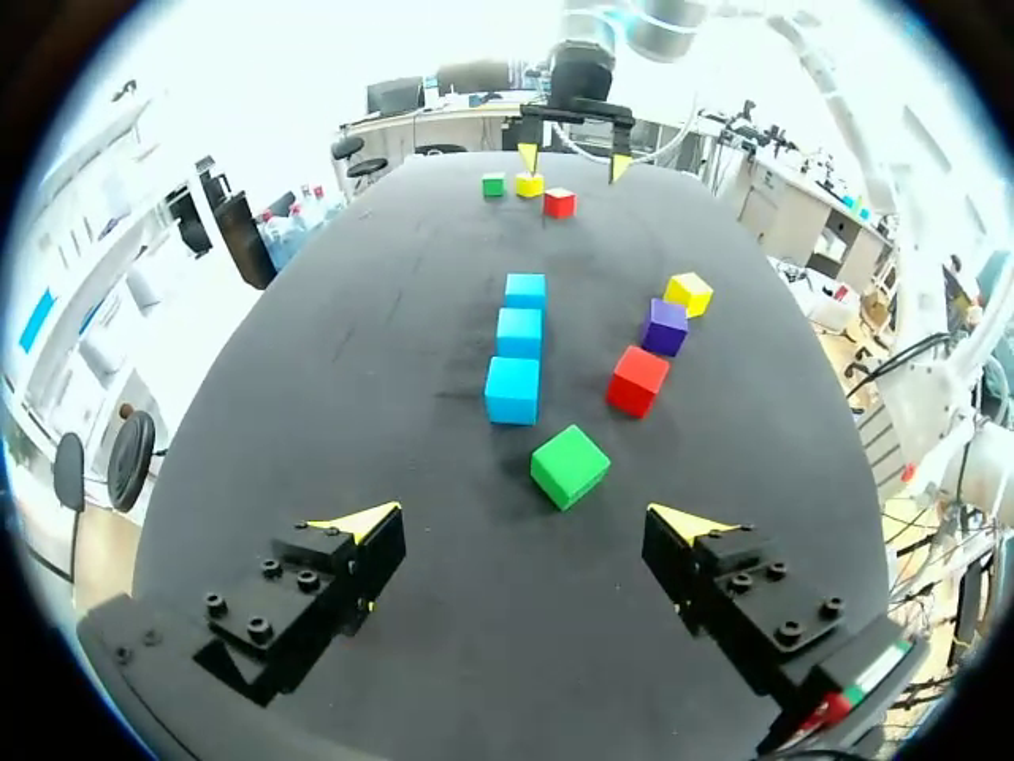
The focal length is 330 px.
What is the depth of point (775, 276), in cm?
34.6
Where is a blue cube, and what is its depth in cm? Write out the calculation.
Pixel: (512, 379)
Edge pixels: (510, 424), (513, 359)
Size in pixels = sqrt((513 - 510)^2 + (424 - 359)^2) = 65 px
Actual size ≈ 4.1 cm
Depth = focal length * actual size / size in pixels = 330 * 4.1 / 65 = 20.8 cm
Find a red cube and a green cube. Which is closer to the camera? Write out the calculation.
Red cube: at (639, 373), depth ≈ 20.1 cm
Green cube: at (567, 463), depth ≈ 16.7 cm
Compare the depths: 16.7 < 20.1
Closer to the camera: green cube
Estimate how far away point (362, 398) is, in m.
0.22
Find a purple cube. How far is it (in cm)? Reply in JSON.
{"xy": [667, 325], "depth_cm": 22.8}
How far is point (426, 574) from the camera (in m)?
0.15
